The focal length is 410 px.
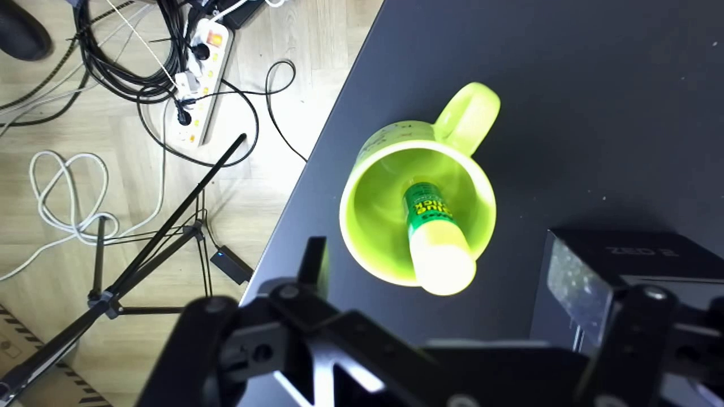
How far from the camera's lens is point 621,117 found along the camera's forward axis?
29.5cm

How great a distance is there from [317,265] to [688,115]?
11.87 inches

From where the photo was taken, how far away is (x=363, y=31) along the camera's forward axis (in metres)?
0.98

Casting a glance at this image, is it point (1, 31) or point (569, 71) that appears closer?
point (569, 71)

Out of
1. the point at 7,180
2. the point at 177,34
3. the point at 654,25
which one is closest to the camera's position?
the point at 654,25

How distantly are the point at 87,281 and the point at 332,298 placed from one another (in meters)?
1.24

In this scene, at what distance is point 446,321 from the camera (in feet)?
1.18

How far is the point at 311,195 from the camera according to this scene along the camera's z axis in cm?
33.0

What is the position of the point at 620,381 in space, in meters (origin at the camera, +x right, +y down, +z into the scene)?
(0.046, 0.032, 0.075)

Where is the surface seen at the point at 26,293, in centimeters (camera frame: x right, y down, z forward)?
(-106.4, 27.7, 131.0)

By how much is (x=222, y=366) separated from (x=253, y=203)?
109.4cm

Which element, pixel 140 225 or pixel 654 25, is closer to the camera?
pixel 654 25

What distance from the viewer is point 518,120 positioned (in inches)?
11.81

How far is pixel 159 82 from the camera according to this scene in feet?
3.41

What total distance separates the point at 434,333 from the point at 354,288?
81 mm

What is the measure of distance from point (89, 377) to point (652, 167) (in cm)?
168.1

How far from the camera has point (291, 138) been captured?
107.8 centimetres

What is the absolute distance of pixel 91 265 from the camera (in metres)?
1.26

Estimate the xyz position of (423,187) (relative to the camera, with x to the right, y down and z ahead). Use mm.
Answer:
(40, -12, 282)

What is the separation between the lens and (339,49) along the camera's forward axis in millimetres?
1001

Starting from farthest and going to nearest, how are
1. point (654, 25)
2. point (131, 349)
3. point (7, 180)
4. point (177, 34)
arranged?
point (131, 349), point (7, 180), point (177, 34), point (654, 25)

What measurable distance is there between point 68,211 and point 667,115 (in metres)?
1.41

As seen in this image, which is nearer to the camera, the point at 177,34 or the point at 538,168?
the point at 538,168
